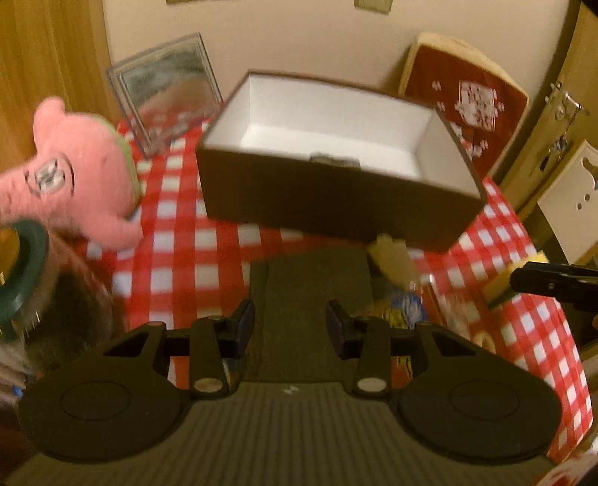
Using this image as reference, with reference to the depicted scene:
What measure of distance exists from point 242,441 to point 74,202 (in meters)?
0.30

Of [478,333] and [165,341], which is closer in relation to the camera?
[165,341]

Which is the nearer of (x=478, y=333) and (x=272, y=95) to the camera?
(x=478, y=333)

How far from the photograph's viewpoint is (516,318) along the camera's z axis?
0.31 metres

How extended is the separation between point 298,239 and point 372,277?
10.9cm

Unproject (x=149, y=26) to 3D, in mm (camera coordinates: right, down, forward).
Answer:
(-290, -434, 393)

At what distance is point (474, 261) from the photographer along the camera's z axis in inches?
14.38

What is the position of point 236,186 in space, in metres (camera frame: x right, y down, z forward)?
(-0.062, -0.058, 0.310)

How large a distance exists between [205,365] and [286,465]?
0.130 ft

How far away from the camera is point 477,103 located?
37.7 centimetres

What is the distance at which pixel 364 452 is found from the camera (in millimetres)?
40

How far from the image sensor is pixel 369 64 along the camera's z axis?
551 mm

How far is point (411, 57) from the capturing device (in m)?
0.42

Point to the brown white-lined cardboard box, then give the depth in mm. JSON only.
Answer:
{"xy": [336, 202], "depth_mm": 311}

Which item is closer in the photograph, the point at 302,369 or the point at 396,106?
the point at 302,369

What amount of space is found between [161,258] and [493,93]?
0.59 meters

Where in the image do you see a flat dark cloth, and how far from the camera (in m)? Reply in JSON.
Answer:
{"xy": [314, 292], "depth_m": 0.282}

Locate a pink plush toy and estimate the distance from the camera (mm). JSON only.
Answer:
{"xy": [75, 168], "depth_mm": 229}

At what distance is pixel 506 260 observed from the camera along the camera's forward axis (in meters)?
0.37

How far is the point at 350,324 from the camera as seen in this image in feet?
0.34
